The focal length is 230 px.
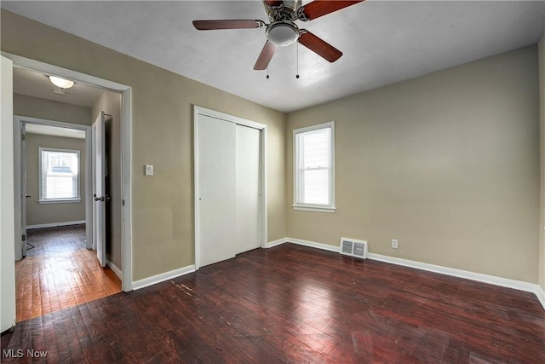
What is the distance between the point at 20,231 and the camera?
362 cm

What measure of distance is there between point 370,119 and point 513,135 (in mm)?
1648

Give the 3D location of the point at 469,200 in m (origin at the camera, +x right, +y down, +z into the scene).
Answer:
(2.41, 0.23, 2.85)

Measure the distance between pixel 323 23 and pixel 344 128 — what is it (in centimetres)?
209

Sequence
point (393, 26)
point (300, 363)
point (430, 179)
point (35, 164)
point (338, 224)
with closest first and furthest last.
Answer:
1. point (300, 363)
2. point (393, 26)
3. point (430, 179)
4. point (338, 224)
5. point (35, 164)

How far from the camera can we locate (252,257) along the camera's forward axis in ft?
12.4

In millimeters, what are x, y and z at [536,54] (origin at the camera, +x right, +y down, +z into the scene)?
(2796, -1342, 2465)

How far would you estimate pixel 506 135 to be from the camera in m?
2.63

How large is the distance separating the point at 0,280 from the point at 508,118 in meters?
5.07

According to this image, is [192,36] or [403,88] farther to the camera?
[403,88]

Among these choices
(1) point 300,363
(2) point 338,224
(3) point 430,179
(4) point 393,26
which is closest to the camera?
(1) point 300,363

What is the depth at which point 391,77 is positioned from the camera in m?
3.22

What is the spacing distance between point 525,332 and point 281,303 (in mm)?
1986

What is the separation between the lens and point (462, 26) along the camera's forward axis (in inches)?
85.7

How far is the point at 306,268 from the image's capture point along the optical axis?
10.7 feet

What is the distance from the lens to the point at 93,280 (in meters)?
2.90

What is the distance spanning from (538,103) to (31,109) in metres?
6.89

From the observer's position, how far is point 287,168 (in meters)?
4.81

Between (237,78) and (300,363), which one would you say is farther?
(237,78)

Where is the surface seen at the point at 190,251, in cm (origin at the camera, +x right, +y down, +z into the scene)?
(-113, 96, 320)

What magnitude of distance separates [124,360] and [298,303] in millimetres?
1467

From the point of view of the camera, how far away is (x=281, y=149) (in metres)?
4.73

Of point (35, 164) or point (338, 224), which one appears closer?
point (338, 224)
